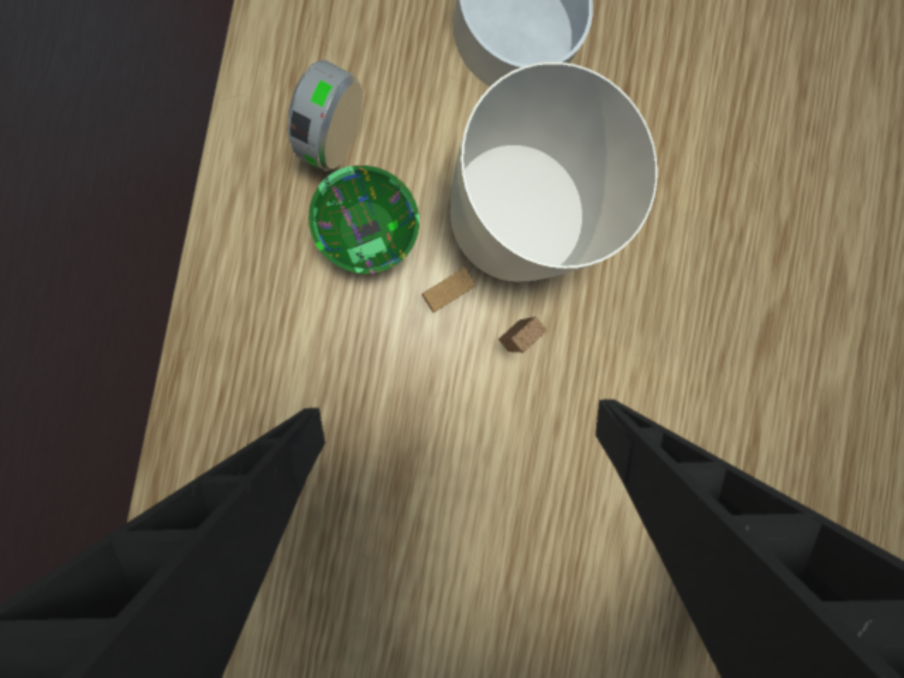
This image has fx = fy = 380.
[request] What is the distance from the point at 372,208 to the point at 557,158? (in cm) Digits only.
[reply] 20.8
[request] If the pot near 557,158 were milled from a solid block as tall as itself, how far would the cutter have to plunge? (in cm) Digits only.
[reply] 11.2
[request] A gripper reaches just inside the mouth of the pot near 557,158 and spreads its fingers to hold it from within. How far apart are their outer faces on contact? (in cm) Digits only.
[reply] 16.1
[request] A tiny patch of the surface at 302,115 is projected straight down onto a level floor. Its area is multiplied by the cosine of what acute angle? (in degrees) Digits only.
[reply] 32
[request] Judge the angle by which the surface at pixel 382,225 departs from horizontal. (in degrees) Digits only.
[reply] 0
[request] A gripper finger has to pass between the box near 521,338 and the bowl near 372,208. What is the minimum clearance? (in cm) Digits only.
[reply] 12.8
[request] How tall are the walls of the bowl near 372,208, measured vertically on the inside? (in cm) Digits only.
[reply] 2.8
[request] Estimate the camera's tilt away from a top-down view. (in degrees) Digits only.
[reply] 8
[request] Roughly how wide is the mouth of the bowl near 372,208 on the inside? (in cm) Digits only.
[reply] 9.5
